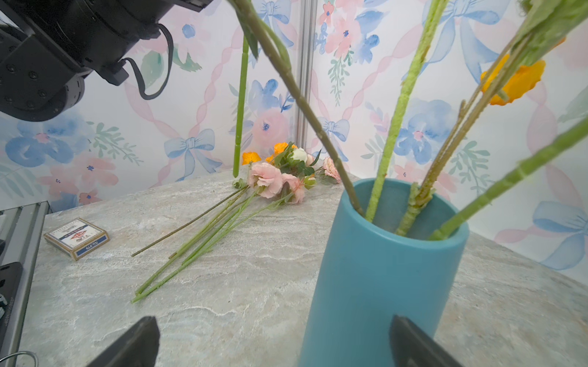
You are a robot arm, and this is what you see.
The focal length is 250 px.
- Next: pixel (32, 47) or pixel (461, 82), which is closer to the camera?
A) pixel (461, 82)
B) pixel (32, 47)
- B
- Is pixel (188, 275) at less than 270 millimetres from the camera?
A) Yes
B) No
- B
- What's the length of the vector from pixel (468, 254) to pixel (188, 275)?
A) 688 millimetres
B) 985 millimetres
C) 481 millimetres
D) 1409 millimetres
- C
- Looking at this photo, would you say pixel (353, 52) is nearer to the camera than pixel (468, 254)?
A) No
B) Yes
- A
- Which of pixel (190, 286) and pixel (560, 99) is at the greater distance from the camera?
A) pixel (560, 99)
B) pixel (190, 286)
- A
